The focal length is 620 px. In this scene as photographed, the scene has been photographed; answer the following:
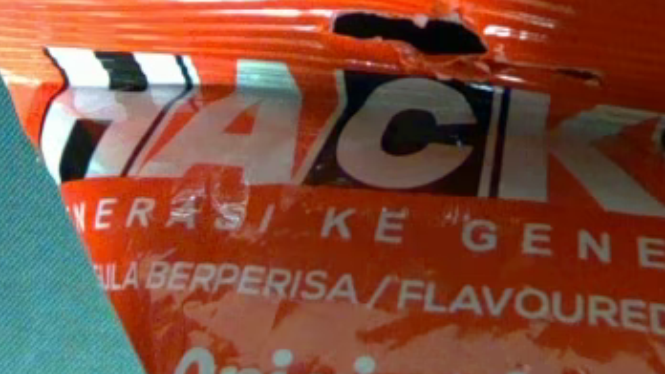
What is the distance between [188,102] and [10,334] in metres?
0.085

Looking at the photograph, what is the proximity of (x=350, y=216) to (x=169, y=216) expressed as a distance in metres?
0.022

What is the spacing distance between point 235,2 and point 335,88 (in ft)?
0.052

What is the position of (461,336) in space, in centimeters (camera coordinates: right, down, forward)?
(1.3, 1.5, 6.3)

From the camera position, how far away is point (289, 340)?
6.6 centimetres

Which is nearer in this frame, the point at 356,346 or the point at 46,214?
the point at 356,346

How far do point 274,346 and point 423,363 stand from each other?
0.051 feet

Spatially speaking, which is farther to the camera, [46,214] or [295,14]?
[46,214]

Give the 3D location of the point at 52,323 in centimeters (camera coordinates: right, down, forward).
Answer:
(-5.7, 2.8, 13.7)

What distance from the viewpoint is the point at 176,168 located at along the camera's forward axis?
80 millimetres

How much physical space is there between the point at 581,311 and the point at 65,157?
0.066 metres

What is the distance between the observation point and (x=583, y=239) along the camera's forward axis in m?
0.065

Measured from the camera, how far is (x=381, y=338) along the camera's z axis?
0.064 m

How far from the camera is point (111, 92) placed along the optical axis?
0.088m

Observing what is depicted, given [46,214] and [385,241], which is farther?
[46,214]

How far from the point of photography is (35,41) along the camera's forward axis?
8.5 centimetres

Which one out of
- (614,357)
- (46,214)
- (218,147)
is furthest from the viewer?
(46,214)

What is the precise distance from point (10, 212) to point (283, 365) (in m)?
0.091

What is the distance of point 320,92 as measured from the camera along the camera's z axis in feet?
0.268

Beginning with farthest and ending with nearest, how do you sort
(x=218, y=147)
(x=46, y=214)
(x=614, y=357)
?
(x=46, y=214), (x=218, y=147), (x=614, y=357)

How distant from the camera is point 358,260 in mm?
69

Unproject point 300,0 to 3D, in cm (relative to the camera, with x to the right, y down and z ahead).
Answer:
(-0.3, -2.2, 7.2)

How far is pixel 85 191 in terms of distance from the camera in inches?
3.21
